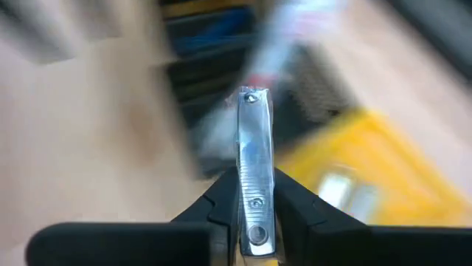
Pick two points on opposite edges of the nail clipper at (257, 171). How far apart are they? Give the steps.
Actual span ≈ 1.2 cm
Edges: (238, 172), (273, 171)
Span in pixels = sqrt((273 - 238)^2 + (172 - 171)^2) = 35 px
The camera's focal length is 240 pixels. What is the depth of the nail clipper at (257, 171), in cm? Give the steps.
Depth = focal length * actual span / span in pixels = 240 * 1.2 / 35 = 8.2 cm
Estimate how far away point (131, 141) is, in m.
0.238
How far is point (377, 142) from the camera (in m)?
0.213
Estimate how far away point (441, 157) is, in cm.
26.2
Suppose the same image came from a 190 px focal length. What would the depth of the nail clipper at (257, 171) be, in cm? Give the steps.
Depth = focal length * actual span / span in pixels = 190 * 1.2 / 35 = 6.5 cm
